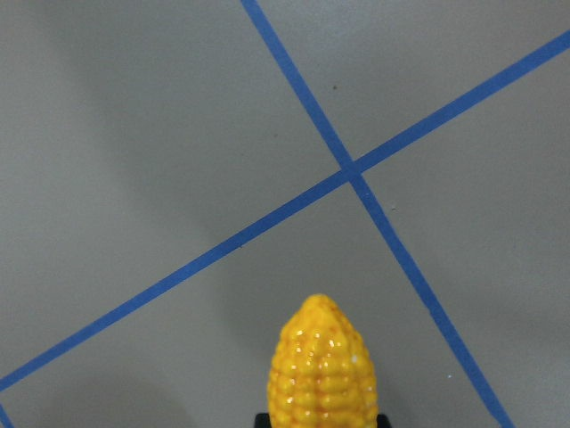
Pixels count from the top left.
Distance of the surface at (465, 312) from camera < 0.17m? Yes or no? no
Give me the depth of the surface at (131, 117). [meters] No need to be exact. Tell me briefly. The surface at (131, 117) has a depth from the camera of 0.33m.
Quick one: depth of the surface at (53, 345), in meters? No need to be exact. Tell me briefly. Along the camera's viewing axis, the surface at (53, 345) is 0.36m out.
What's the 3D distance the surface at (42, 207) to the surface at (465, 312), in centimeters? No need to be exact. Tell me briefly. The actual distance between the surface at (42, 207) and the surface at (465, 312) is close to 35cm.
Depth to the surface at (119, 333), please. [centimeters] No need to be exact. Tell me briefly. The range from the camera to the surface at (119, 333) is 35cm.
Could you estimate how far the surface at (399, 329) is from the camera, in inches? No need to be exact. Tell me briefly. The surface at (399, 329) has a depth from the camera of 12in.
